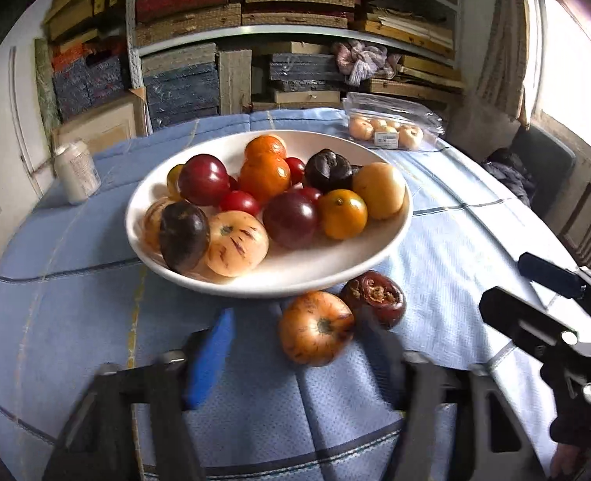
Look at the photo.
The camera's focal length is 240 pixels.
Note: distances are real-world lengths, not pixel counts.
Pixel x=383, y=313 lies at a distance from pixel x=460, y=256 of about 5 in.
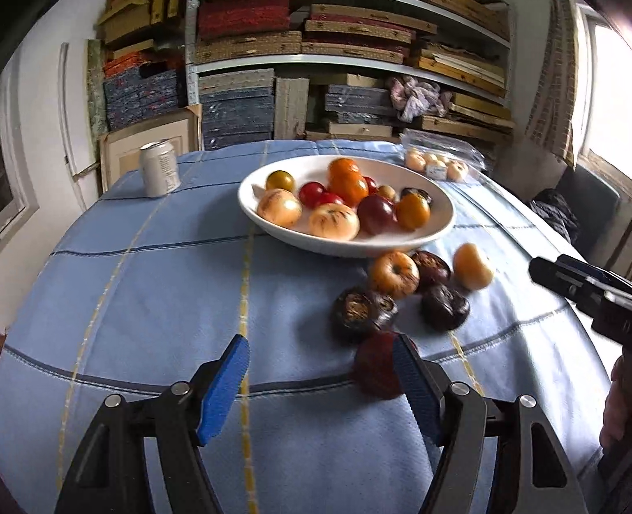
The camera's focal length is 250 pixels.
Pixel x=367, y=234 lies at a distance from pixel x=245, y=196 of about 5 in.
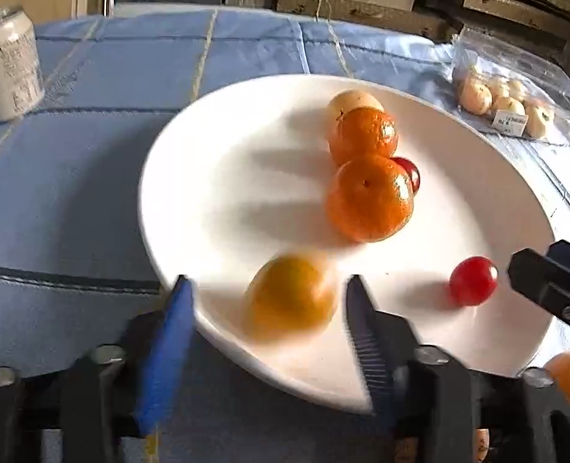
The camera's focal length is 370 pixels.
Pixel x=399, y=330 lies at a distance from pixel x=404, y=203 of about 4 in.
